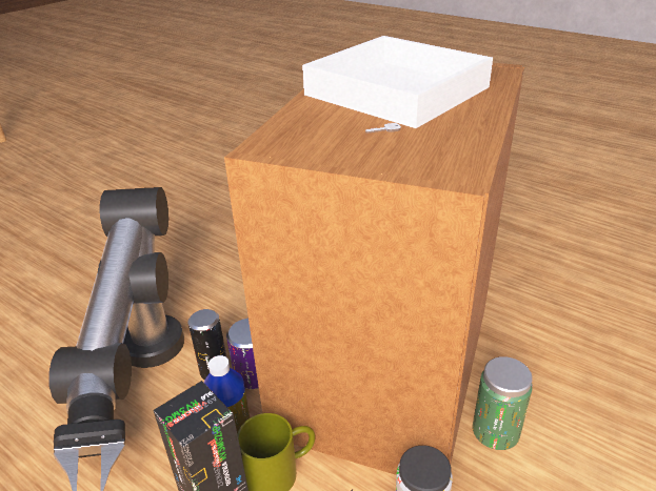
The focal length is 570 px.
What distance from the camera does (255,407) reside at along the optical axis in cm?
99.1

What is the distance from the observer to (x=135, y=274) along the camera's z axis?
98.1 centimetres

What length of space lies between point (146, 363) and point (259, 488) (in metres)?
0.354

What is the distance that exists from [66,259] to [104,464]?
697 millimetres

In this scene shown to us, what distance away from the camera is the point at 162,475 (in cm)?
89.0

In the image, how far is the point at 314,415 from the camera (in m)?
0.865

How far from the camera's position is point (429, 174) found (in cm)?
60.5

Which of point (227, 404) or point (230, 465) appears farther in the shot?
point (227, 404)

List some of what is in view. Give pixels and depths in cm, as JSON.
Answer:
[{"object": "can", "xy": [206, 339], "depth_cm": 97.7}, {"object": "box", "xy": [202, 448], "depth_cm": 71.5}, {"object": "jar", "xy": [502, 403], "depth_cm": 83.6}, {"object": "tray", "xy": [401, 73], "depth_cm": 86.6}]

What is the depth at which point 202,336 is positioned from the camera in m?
0.973

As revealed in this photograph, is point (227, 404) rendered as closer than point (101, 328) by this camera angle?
Yes

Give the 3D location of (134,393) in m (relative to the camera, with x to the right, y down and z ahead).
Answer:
(-0.344, 0.264, 1.026)

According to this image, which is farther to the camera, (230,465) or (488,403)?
(488,403)

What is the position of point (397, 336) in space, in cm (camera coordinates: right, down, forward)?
(8.7, 11.4, 71.2)

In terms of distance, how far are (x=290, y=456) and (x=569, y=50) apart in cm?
243.2

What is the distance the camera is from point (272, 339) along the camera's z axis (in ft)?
2.624

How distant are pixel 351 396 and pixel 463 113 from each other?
0.419 m

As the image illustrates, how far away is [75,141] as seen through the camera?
75.87 inches
